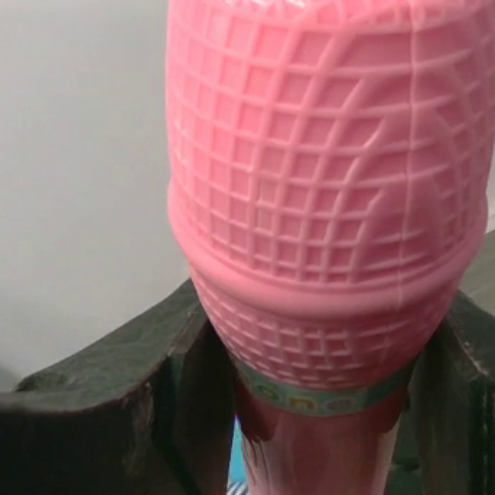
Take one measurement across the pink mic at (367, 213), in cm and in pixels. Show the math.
Actual span ≈ 4.2 cm
Endpoints: (169, 213), (487, 213)
Apparent span = 487 − 169 = 318 px
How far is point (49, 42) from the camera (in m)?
0.61
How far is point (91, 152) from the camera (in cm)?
69.5
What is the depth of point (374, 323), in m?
0.08
